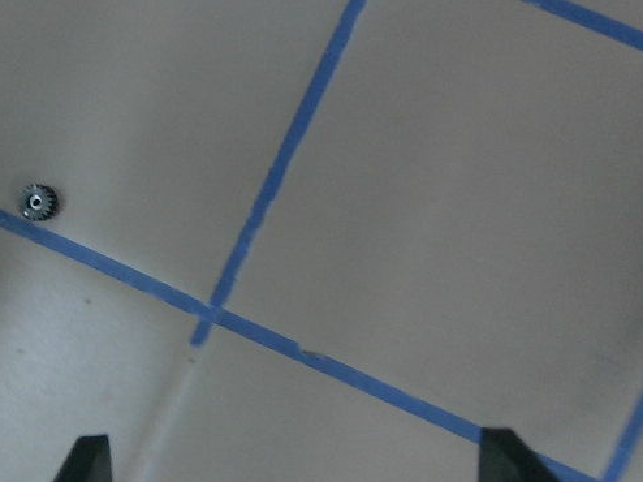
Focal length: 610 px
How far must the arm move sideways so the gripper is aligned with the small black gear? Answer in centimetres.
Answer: left: 13.6 cm
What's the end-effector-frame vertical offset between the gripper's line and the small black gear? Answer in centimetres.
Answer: up: 5.2 cm
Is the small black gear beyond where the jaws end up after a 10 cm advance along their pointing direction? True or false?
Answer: true
